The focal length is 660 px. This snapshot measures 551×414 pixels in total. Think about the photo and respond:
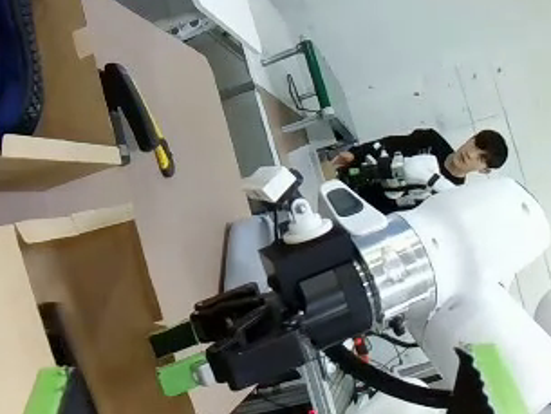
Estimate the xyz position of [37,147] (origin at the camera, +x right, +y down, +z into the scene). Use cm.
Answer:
(-16.2, -4.1, 42.6)

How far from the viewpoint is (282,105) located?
2201 millimetres

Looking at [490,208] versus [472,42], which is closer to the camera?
[490,208]

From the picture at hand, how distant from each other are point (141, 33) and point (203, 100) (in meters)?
0.227

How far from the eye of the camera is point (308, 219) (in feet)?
1.643

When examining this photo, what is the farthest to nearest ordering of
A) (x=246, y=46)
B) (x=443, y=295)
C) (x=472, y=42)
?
(x=472, y=42)
(x=246, y=46)
(x=443, y=295)

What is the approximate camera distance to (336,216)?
526 mm

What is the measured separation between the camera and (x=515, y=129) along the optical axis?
131.00 inches

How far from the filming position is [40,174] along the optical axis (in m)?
0.488

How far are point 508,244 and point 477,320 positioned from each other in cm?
6.7

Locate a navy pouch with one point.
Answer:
(6, 22)

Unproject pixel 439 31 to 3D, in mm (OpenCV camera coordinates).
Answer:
(899, -947, 3403)

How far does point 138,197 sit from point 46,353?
15.99 inches

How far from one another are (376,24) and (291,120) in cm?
154.0

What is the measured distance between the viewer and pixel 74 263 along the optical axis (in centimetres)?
58.0

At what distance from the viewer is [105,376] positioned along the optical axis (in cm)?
58.0

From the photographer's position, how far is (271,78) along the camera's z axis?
7.161ft

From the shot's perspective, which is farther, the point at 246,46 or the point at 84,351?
the point at 246,46
